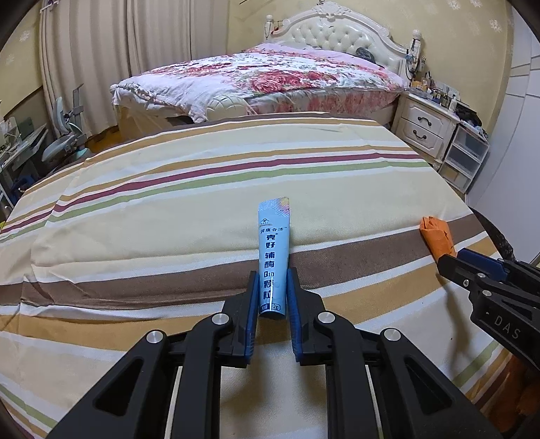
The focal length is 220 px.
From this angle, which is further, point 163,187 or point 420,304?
point 163,187

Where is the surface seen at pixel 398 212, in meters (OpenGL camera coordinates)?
(0.125, 0.007, -0.184)

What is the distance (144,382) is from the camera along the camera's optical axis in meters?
0.040

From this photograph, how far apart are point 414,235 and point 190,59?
10.105ft

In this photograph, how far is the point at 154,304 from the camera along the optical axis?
0.123m

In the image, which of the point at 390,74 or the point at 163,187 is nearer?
the point at 163,187

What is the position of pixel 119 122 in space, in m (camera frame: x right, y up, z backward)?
(-1.394, 0.903, -1.483)

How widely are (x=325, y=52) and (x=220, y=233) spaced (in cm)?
205.8

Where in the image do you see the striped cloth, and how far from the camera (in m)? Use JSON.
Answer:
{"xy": [164, 213], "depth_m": 0.180}

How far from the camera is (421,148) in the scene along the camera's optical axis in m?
1.378

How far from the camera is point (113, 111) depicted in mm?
1795

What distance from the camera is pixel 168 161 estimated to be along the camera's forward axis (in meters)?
0.239

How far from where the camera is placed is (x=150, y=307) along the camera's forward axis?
12.2 cm

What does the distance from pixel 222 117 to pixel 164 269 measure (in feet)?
1.184

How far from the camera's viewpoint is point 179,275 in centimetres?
14.0

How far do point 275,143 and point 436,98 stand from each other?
1.949 meters

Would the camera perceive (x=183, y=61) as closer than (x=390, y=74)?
No

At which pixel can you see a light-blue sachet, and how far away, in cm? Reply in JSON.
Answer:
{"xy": [274, 255], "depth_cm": 12.2}

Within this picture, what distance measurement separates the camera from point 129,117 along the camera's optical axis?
122.2 centimetres

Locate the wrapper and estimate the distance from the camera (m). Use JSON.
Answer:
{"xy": [436, 232], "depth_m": 0.150}
